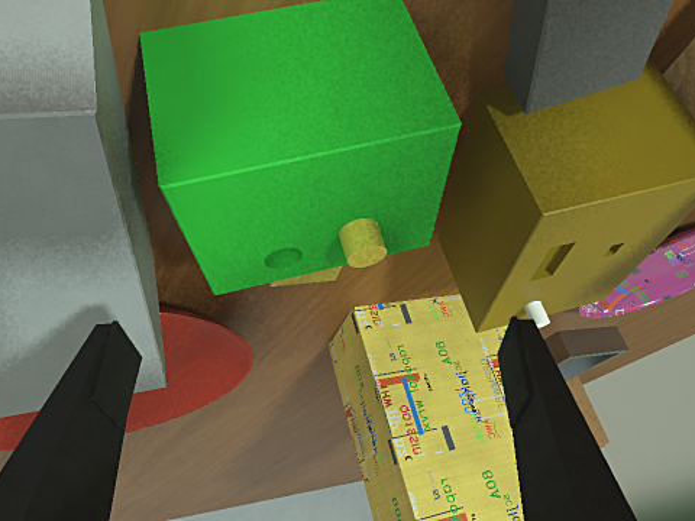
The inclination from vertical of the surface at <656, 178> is 1 degree.
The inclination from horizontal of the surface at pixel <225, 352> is 33 degrees.
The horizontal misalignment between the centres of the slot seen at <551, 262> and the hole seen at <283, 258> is 4 inches.
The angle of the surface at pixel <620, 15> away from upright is 90 degrees.
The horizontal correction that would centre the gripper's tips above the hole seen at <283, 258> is 1 inch.
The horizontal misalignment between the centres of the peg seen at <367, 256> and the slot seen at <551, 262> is 3 inches.
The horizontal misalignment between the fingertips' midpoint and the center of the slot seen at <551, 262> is 4 inches.
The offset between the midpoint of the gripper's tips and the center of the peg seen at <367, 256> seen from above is 1 inch.
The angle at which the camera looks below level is 27 degrees.
